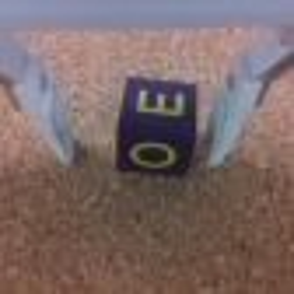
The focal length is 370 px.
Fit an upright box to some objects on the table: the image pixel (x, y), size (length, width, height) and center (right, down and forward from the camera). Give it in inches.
- purple letter cube: [159, 117], [1.4, 1.3, 1.4], [0.2, -0.4, 7.3] in

